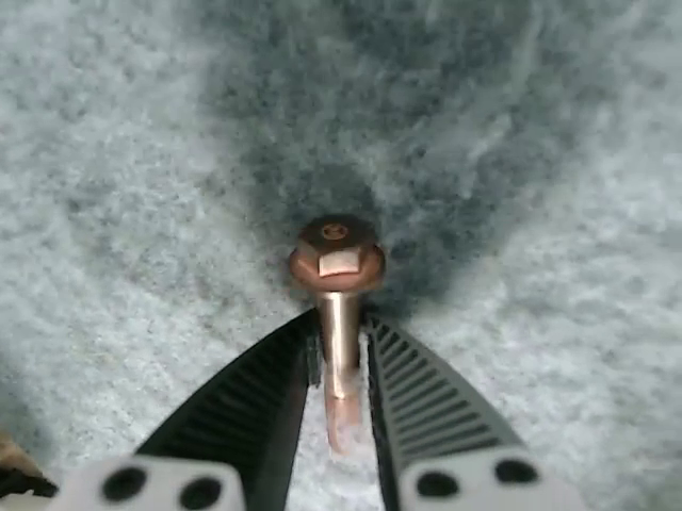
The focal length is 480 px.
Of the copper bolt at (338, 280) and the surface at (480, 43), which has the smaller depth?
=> the surface at (480, 43)
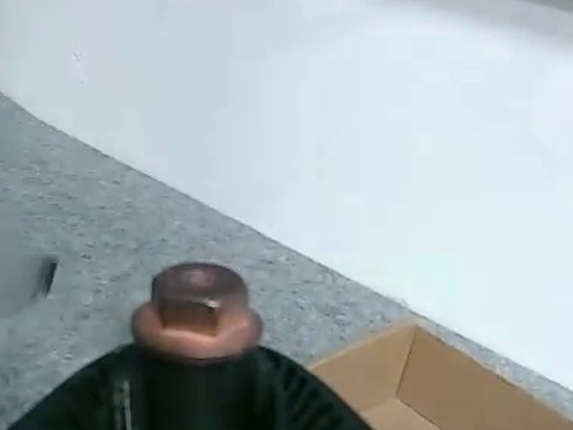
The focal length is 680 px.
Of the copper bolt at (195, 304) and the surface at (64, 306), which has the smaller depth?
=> the copper bolt at (195, 304)
